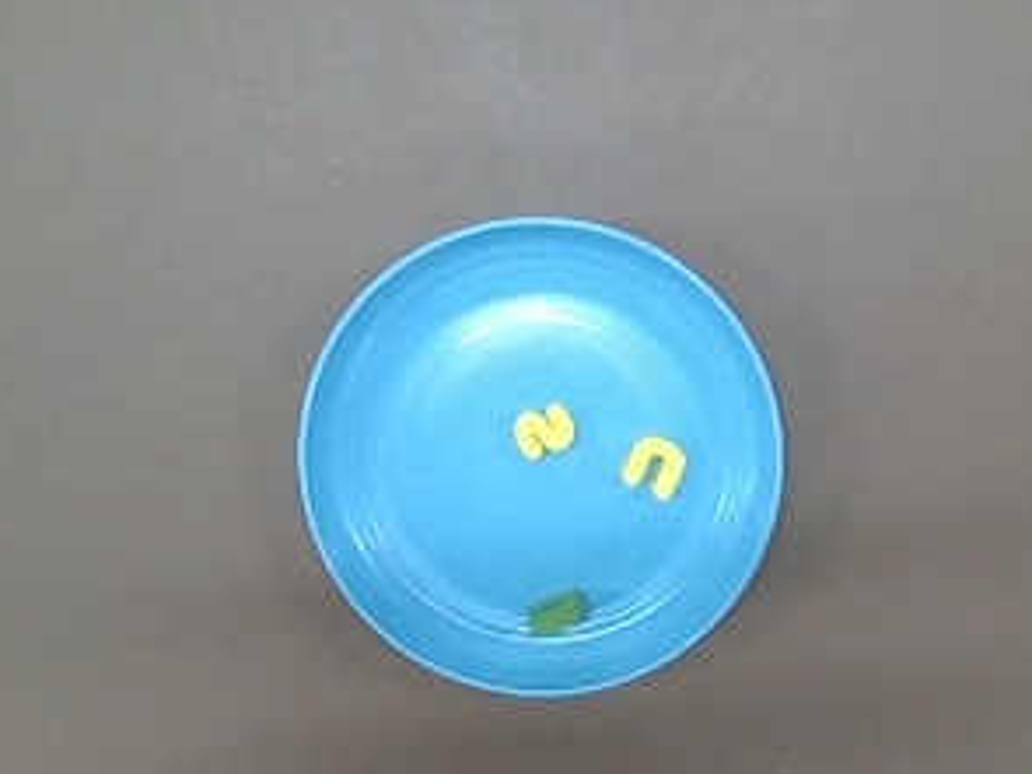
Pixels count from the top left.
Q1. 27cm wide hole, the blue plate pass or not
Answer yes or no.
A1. yes

